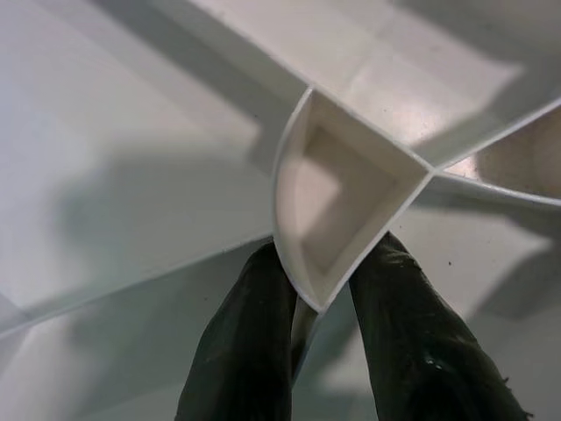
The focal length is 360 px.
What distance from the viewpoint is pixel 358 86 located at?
11.7 cm

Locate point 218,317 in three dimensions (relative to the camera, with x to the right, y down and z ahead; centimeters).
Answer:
(-1.3, 2.1, 7.0)

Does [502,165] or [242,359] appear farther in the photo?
[502,165]

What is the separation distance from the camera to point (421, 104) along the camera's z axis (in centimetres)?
11.5

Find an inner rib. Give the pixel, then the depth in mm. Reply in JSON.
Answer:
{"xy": [342, 194], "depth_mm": 107}

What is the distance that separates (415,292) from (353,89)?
0.07 meters

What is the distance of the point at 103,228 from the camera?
129mm

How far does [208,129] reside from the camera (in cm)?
12.6

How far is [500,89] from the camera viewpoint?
113 mm

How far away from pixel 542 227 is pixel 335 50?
82mm

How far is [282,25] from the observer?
11.7cm

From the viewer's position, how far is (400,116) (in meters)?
0.11

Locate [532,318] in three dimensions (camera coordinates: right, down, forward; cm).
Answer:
(7.2, 3.2, 10.2)

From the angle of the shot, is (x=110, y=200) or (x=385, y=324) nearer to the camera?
(x=385, y=324)

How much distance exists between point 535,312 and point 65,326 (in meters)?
0.15

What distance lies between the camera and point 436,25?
116 millimetres

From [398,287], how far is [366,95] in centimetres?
7.1
